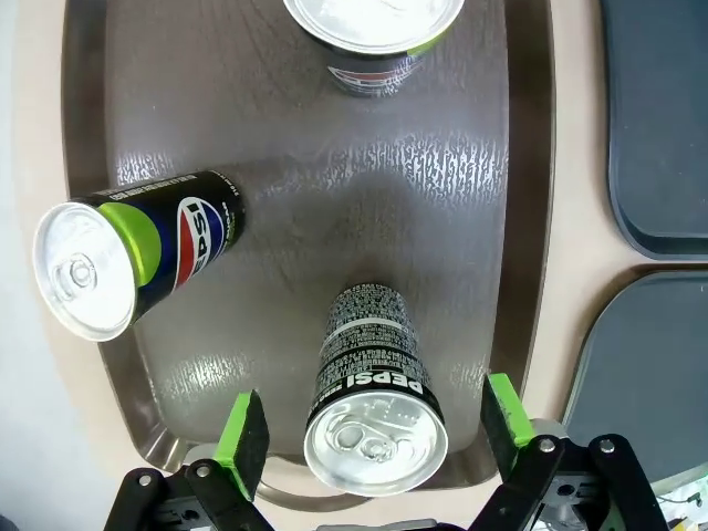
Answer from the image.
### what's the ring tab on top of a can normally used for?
it's pulled up to open the can.

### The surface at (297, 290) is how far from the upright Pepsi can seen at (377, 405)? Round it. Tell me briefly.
Just about 13 cm.

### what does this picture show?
three dark pepsi cans on a shiny metallic tray, with a black and green gripper reaching in from the bottom.

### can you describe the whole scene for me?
a camera looks down at a brownish-grey metallic tray on a pale surface, with three dark pepsi cans on it. two dark trays or panels are partly visible on the right. black gripper fingers with green parts come in at the bottom edge, on either side of the nearest can.

